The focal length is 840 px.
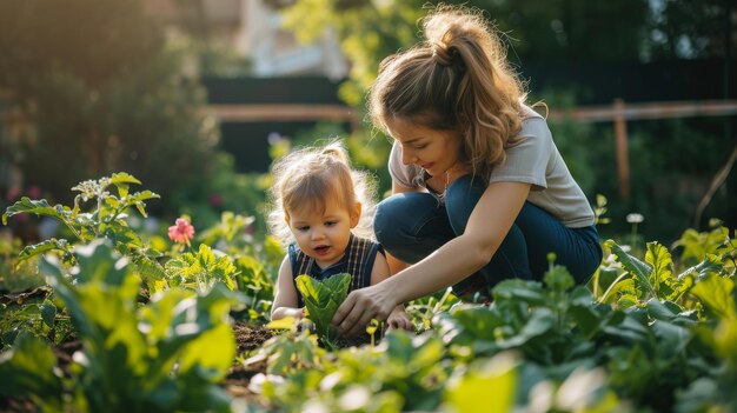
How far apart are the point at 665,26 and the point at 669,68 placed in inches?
61.8

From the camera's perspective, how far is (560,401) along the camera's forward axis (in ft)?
3.54

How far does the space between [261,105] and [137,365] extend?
10494 millimetres

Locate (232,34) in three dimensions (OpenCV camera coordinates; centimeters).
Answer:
(-474, -599, 2925)

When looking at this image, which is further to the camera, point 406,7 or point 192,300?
point 406,7

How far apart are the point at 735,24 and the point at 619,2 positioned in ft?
9.25

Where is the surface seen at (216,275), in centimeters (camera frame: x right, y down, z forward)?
(-42, 19, 232)

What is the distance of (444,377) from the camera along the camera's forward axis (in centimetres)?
146

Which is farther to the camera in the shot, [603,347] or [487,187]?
[487,187]

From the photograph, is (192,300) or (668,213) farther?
(668,213)

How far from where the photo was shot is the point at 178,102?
7.98 meters

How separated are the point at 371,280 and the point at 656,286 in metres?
0.86

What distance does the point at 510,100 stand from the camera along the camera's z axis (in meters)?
2.51

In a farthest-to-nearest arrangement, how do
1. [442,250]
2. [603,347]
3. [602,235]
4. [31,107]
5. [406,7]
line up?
[406,7] → [31,107] → [602,235] → [442,250] → [603,347]

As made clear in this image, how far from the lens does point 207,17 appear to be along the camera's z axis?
24.8m

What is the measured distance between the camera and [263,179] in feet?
27.2

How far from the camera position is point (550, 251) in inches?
103

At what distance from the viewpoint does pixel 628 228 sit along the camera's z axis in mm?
8641

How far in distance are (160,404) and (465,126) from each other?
139cm

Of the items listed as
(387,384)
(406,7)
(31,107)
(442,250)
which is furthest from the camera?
(406,7)

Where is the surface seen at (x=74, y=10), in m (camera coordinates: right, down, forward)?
(-2.78, -1.86, 7.95)

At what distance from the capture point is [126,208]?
2.74 meters

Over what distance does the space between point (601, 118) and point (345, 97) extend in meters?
3.01
